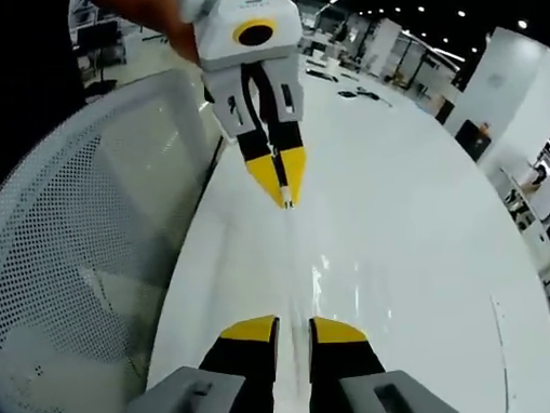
The spot at (472, 284) — depth (cm)? Leave out the unit.
Answer: 30.1
Guess how far the spot at (350, 318) is from the lens. Use cm. Leave out the unit.
Answer: 22.9
how about the spot at (450, 276), is it farther than 14 cm from the camera
(yes/no)
Answer: yes
Distance of the spot at (262, 228) from the lens (cm)? Leave out the unit.
Answer: 28.6
In the actual world, the spot at (126, 177) is how far from the spot at (262, 228) (cm)? Leave out the unit.
Answer: 17.5
please estimate depth for the spot at (125, 263)
Use cm. Leave out the unit.
Answer: 18.8
How far do you reckon the spot at (450, 276) is from the spot at (336, 65) (cm)? Leave out the unit.
Answer: 114.4
Is the spot at (336, 65) or is the spot at (126, 177) the farther one from the camera?
Answer: spot at (336, 65)
